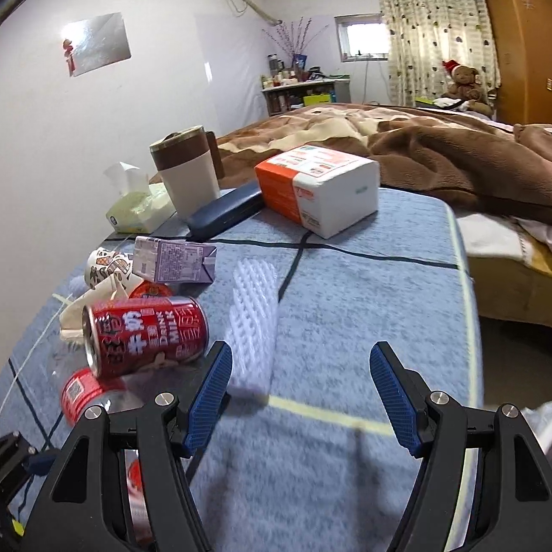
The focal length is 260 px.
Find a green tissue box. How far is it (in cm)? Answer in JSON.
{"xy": [135, 208], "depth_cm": 35.1}
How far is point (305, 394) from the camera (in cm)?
15.5
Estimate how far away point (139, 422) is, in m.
0.060
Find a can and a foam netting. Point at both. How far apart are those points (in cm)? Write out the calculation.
Can: pixel (147, 336), depth ≈ 13.9 cm
Foam netting: pixel (254, 314), depth ≈ 17.8 cm
Offset in the image plane ≈ 6.2 cm
Depth offset = 17.8 - 13.9 = 3.9 cm
Total distance = √(offset in the image plane² + depth offset²) = √(6.2² + 3.9²) = 7.3 cm
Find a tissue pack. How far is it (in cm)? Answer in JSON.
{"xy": [317, 187], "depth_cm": 23.2}
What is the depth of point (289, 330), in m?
0.195
